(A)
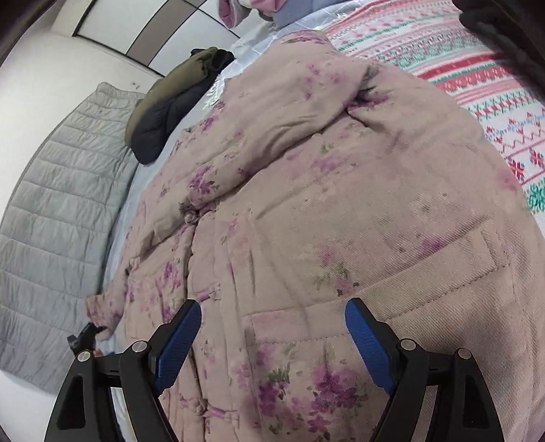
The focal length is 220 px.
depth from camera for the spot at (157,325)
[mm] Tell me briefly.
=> The spot at (157,325) sits about 219mm away.
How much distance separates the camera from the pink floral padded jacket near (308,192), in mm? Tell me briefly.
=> Maybe 142mm.
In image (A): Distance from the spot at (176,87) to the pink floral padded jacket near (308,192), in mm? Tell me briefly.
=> Looks like 748mm.
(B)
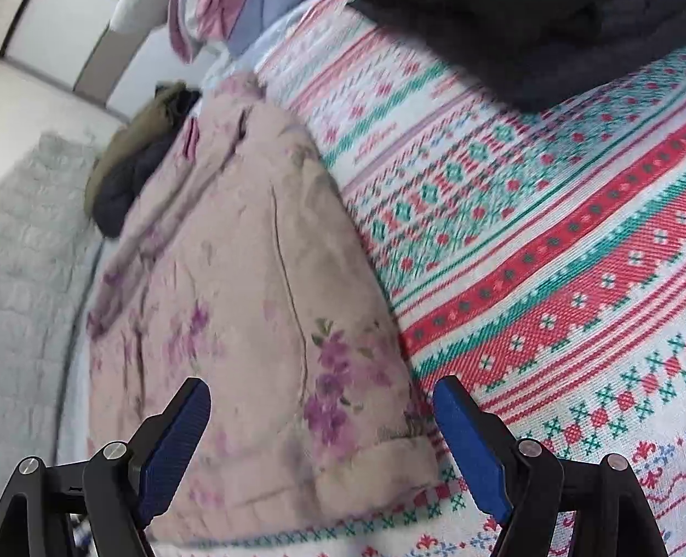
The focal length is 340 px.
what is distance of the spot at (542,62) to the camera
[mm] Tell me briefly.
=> 115mm, roughly.
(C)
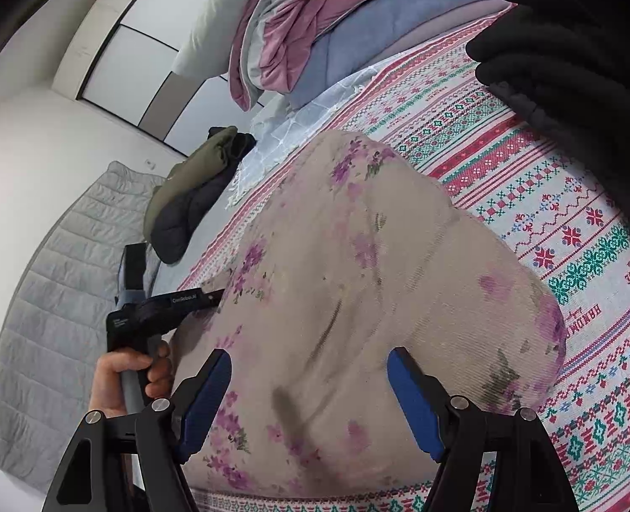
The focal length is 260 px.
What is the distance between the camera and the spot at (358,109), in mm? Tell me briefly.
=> Depth: 395mm.
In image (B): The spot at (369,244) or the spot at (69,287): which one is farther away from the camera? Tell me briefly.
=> the spot at (69,287)
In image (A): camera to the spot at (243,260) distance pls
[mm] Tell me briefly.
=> Close to 162mm.
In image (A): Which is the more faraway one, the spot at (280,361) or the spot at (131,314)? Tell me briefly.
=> The spot at (131,314), by depth.
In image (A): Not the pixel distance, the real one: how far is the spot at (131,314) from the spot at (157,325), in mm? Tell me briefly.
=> Best guess: 116mm.
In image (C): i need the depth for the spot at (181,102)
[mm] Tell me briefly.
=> The depth is 1538mm.
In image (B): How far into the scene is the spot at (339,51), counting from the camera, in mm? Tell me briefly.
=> That's 320mm.
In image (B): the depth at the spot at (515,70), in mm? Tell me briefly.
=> The camera is 124mm from the spot at (515,70).
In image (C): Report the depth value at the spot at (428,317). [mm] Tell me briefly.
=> The camera is 100mm from the spot at (428,317).
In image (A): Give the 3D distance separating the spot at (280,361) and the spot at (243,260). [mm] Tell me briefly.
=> They're about 79mm apart.
